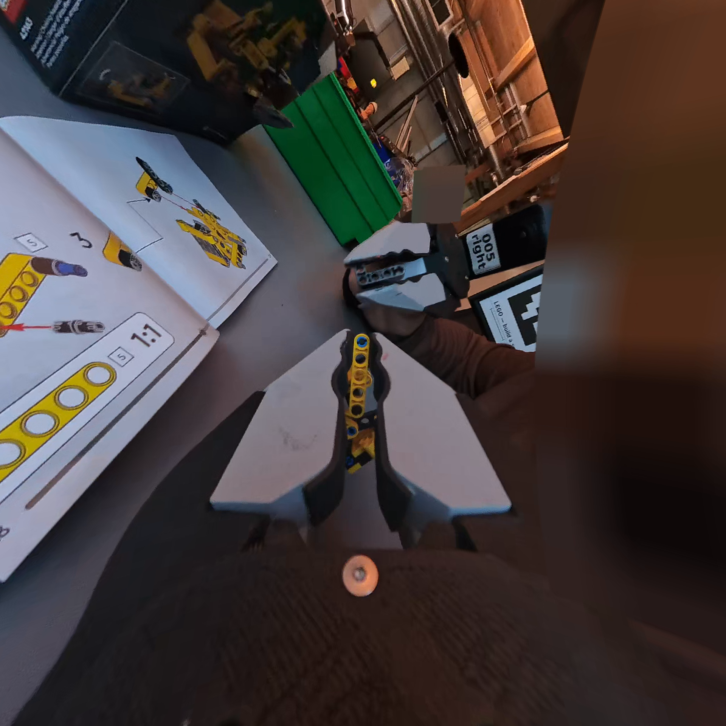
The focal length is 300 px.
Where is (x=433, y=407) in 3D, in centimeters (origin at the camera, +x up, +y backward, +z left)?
(-1.3, -8.9, -2.1)

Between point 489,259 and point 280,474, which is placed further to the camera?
point 489,259

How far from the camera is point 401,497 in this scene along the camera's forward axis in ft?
0.230

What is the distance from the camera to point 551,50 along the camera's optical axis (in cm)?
305.9

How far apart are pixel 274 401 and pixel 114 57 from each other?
0.181m

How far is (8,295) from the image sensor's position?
7.6 centimetres

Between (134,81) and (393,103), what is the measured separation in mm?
6121

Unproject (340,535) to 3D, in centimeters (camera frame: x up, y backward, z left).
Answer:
(-9.6, -17.0, 1.2)

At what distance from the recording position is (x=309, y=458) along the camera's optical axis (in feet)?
0.243

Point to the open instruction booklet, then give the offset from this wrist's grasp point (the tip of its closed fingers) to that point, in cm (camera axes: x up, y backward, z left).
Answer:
(118, 220), offset (4.7, 2.0, 10.6)

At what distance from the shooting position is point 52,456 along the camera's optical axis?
0.240 feet

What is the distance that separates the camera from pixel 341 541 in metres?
0.169

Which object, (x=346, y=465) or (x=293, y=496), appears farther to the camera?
(x=346, y=465)

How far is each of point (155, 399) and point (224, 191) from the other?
20.3 centimetres

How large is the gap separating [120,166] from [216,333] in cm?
10.2

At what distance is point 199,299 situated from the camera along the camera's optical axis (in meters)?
0.153

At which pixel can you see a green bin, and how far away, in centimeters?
(334, 157), 39.1 centimeters

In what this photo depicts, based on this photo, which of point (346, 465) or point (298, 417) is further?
point (346, 465)

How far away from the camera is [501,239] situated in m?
0.268
